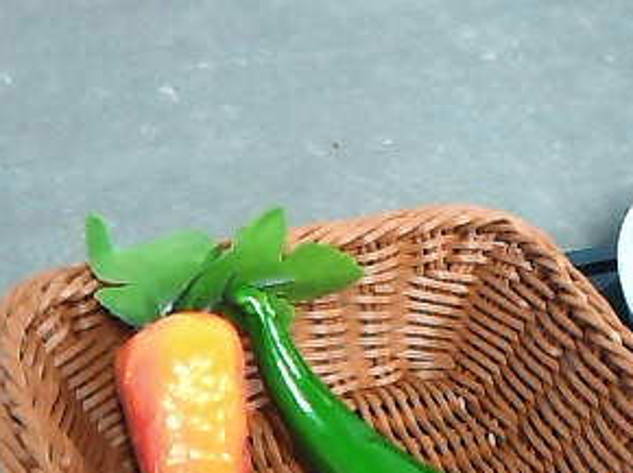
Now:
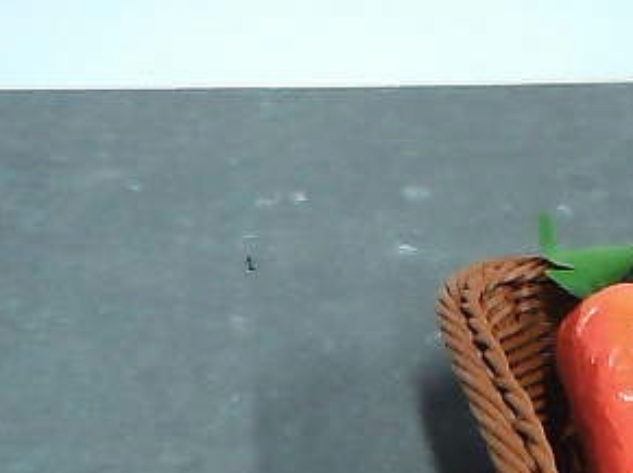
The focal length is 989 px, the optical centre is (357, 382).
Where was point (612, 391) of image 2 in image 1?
[160, 449]
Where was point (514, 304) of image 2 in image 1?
[70, 323]
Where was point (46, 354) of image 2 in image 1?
out of view
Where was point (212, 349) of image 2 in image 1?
out of view
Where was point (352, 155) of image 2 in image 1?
out of view
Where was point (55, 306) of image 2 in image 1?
out of view
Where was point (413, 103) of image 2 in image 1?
out of view
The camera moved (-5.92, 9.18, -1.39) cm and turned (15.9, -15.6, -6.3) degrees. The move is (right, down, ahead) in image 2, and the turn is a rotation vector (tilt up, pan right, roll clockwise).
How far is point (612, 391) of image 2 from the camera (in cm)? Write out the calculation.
Match in image 1: (160, 449)
Lens distortion: small
With the camera's turn undone = (160, 449) rotated by (-15.9, 15.6, 6.3) degrees = (408, 726)
Parallax in y = 726 - 391 = 335 px
Pixels from centre = 726 - 382 = 344 px
Depth = (focal length * move down - pixels from centre * move ahead) / parallax = (989 * 9.18 - 344 * (-1.39)) / 335 = (9079.02 - (-478.16)) / 335 = 9557.18 / 335 = 28.5 cm
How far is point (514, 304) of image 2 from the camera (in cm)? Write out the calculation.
Match in image 1: (70, 323)
Lens distortion: small
With the camera's turn undone = (70, 323) rotated by (-15.9, 15.6, 6.3) degrees = (338, 583)
Parallax in y = 583 - 304 = 279 px
Pixels from centre = 583 - 382 = 201 px
Depth = (focal length * move down - pixels from centre * move ahead) / parallax = (989 * 9.18 - 201 * (-1.39)) / 279 = (9079.02 - (-279.39)) / 279 = 9358.41 / 279 = 33.5 cm
